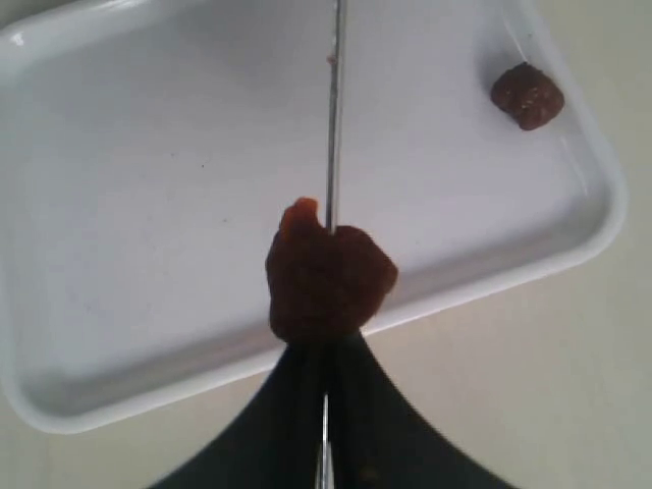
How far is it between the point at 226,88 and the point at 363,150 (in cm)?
7.1

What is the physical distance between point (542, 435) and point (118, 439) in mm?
160

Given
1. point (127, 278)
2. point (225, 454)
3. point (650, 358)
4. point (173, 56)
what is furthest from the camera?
point (173, 56)

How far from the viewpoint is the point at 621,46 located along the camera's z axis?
22.3 centimetres

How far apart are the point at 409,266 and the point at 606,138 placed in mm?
99

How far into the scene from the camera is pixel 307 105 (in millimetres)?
228

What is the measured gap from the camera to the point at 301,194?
21.7 cm

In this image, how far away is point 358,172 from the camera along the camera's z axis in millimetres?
217

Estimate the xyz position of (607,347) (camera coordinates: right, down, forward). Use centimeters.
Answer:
(10.6, 4.6, 19.1)

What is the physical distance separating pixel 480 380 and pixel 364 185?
0.294ft

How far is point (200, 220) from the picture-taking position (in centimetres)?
21.8

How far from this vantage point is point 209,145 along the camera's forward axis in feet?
0.75

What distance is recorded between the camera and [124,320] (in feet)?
0.69

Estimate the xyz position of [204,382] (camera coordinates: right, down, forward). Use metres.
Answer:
(-0.046, 0.061, 0.195)

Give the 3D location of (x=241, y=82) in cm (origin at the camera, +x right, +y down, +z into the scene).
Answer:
(-3.9, -6.6, 23.4)

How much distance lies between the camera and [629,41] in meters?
0.22

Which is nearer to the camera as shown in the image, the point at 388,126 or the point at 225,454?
the point at 225,454

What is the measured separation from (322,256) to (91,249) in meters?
0.15

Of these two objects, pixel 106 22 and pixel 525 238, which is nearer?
pixel 525 238

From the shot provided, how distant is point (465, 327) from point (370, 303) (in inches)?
4.18

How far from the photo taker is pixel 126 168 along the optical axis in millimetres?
229

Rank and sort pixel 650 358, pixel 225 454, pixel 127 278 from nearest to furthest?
pixel 225 454, pixel 650 358, pixel 127 278
